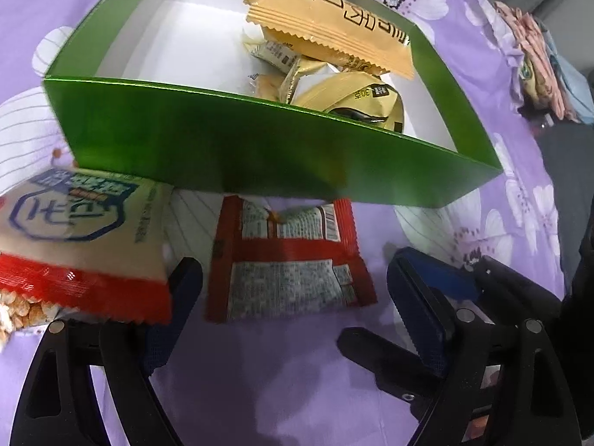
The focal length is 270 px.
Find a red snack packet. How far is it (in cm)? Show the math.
Pixel: (297, 261)
Edge pixels: (281, 214), (292, 314)
Span in the image = √((292 - 281)² + (314 - 214)²) = 101 px
Real span ≈ 4.9 cm
Depth = focal length × real span / span in the image = 270 × 4.9 / 101 = 13.1 cm
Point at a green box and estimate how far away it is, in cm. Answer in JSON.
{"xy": [192, 138], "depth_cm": 9.3}
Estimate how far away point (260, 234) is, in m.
0.124
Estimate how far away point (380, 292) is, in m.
0.152
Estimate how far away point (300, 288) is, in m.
0.119
